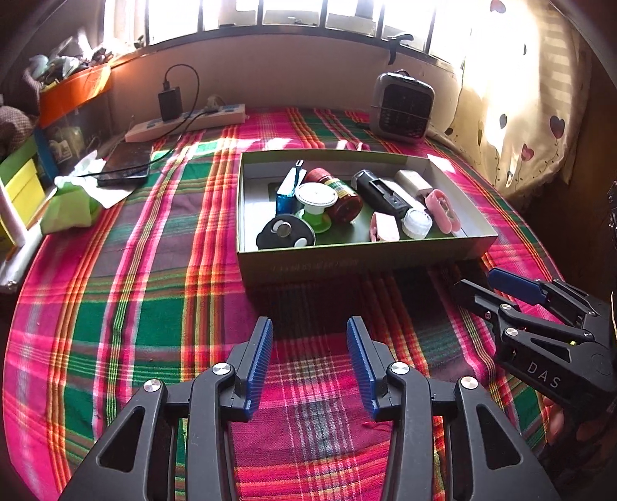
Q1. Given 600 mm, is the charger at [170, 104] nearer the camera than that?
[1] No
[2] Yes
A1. 2

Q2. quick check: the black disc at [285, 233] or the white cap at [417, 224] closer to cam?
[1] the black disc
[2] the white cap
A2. 1

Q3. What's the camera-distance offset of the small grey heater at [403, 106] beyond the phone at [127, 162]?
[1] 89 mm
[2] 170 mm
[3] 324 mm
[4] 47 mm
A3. 1

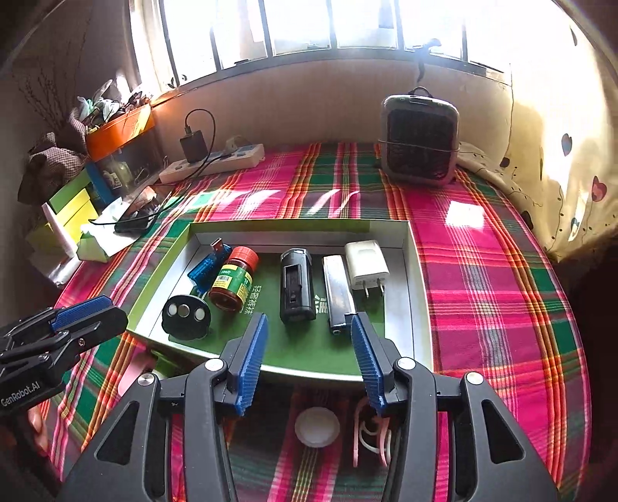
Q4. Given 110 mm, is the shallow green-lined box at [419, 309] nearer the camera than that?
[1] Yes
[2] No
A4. 2

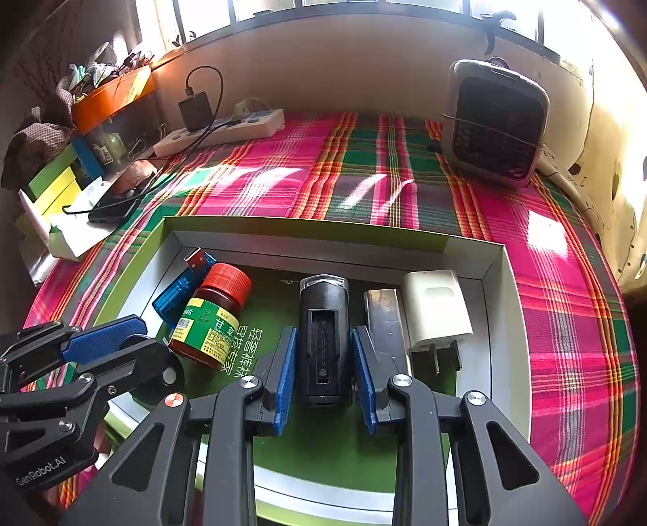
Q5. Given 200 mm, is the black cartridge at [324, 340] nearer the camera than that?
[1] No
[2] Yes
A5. 2

